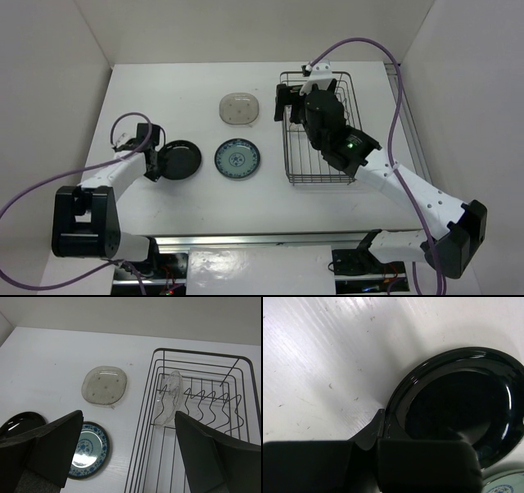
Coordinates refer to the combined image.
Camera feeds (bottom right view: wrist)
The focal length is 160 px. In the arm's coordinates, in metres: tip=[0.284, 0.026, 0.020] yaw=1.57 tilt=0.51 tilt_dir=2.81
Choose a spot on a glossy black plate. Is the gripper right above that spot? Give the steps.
Glossy black plate: pixel (458, 408)
Where the gripper would land: (385, 408)
Gap right in the image ≈ 0.080 m
Gap up in the image ≈ -0.006 m
Image right, in the arm's axes = (cos(yaw), sin(yaw)) = (cos(1.57), sin(1.57)) = (0.001, 1.000)
Image up, in the arm's axes = (-sin(yaw), cos(yaw)) = (-1.000, 0.001)
Move = gap right × image right + gap up × image up = 0.080 × (0.001, 1.000) + (-0.006) × (-1.000, 0.001) = (0.006, 0.080) m
Target = tip + move = (0.284, 0.026) + (0.006, 0.080) = (0.290, 0.106) m
Length of the move = √(0.006² + 0.080²) = 0.080 m
Lined up (within 0.02 m)? 0.080 ≥ 0.02, so no
